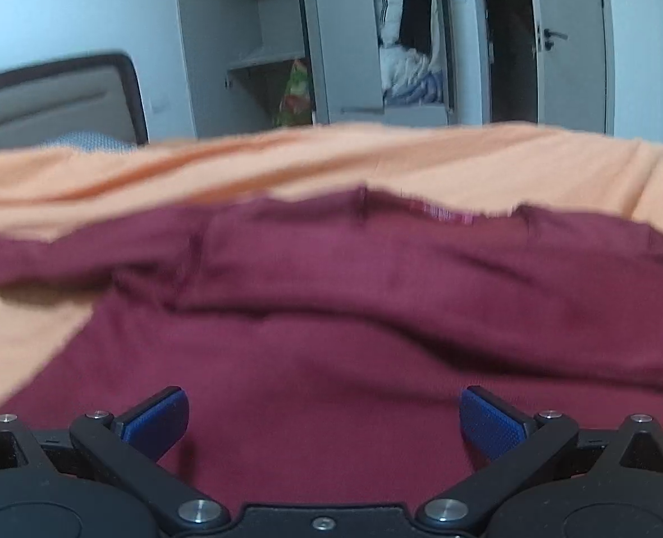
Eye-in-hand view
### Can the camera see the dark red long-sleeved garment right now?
yes

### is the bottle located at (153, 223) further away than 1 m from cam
I don't see any bottle in this image.

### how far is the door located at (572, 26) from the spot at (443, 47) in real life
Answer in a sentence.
The distance is about 0.884 m.

